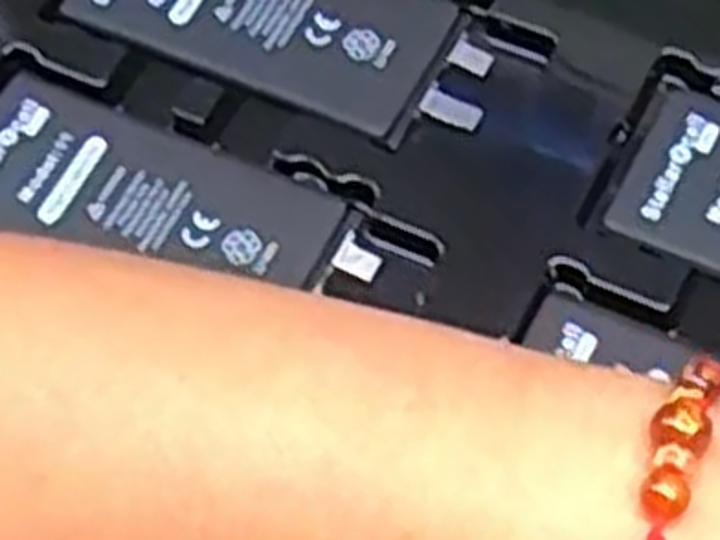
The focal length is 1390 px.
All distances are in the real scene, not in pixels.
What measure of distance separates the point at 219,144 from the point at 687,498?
17.1 centimetres

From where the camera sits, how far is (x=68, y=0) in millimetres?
365

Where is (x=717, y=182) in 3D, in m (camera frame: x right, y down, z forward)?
(0.082, -0.020, 0.316)

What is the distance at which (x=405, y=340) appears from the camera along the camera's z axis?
239 mm

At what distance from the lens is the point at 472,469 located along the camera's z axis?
0.220 m

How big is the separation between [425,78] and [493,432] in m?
0.143

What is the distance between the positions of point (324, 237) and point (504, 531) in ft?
0.399

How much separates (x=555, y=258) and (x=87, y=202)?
11.2 cm

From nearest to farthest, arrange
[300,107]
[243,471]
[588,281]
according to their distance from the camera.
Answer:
[243,471]
[588,281]
[300,107]

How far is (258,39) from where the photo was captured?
35.4cm

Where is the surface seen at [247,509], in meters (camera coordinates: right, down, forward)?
(-0.018, 0.038, 0.225)

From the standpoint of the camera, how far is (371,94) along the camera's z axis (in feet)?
1.119

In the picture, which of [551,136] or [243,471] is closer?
[243,471]

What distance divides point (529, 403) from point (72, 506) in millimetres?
76

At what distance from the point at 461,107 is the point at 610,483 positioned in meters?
0.143

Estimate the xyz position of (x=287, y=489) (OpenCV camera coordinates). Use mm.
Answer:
(-12, 35, 225)

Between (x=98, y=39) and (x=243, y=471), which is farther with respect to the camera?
(x=98, y=39)

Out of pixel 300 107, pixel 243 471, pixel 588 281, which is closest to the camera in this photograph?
pixel 243 471

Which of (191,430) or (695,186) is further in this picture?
(695,186)

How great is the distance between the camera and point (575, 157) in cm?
32.2

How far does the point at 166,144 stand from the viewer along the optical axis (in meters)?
0.343

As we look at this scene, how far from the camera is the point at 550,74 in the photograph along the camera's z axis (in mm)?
335

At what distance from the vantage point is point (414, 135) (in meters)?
0.336
